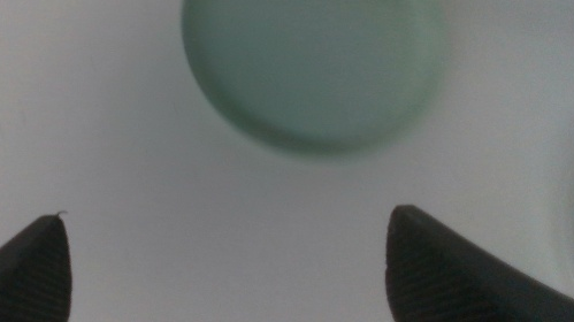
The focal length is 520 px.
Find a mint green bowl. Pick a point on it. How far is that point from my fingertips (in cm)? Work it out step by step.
Where the fingertips would meet: pixel (228, 250), depth ≈ 11.9 cm
Mint green bowl: pixel (315, 41), depth ≈ 38.3 cm
Forward = object depth - fingertip depth = 38.3 - 11.9 = 26.4 cm
Right of the fingertips ≈ 7.3 cm
Down from the fingertips ≈ -8.5 cm
Distance = √(forward² + right² + down²) = √(26.4² + 7.3² + (-8.5)²) = 28.7 cm
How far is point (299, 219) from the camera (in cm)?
34.8
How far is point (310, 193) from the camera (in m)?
0.354
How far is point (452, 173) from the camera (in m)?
0.365
